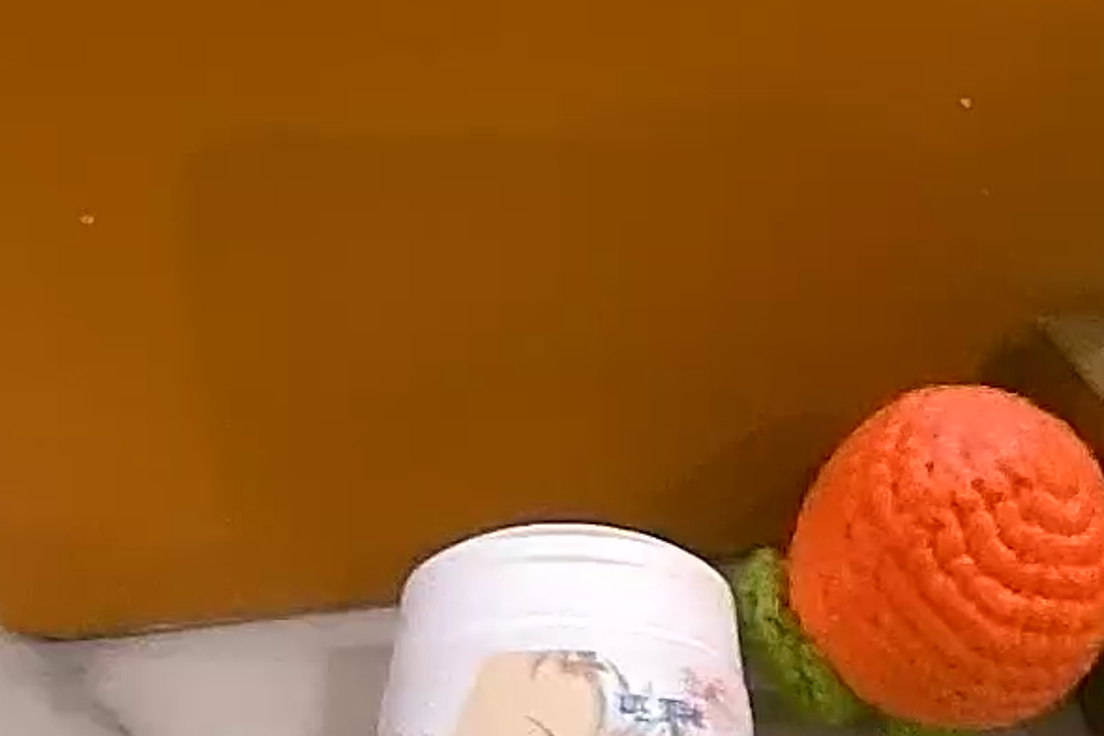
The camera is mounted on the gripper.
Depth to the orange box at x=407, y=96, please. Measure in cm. 15.0
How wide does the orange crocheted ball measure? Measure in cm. 3.9
